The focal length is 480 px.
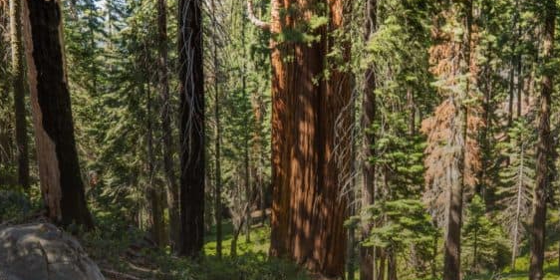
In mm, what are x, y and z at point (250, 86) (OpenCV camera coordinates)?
(-2333, -4255, 38556)

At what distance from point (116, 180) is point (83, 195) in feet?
59.4

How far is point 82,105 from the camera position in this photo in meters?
30.0

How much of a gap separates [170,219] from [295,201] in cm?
1457

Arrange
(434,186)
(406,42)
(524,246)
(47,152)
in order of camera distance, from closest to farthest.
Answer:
1. (47,152)
2. (406,42)
3. (434,186)
4. (524,246)

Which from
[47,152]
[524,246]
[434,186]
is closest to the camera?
[47,152]

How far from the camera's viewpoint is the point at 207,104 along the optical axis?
28.4ft

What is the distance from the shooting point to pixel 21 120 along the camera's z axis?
1246 cm

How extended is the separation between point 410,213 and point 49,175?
7.76m

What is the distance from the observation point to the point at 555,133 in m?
31.3

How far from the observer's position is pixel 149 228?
83.6ft

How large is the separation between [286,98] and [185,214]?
3.74 metres

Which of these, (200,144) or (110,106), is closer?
(200,144)

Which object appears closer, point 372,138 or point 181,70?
point 181,70

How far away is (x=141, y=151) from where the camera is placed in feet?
71.9

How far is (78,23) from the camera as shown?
31.7 meters

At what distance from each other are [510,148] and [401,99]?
2957 centimetres

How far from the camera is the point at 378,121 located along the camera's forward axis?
11.2 metres

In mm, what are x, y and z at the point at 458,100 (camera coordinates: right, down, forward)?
(6020, -1334, 16334)

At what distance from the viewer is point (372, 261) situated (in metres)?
11.3

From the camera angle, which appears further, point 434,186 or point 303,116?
point 434,186

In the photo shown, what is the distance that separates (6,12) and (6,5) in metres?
0.34

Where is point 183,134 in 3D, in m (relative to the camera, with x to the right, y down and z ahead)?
(-1.58, -0.10, 7.93)
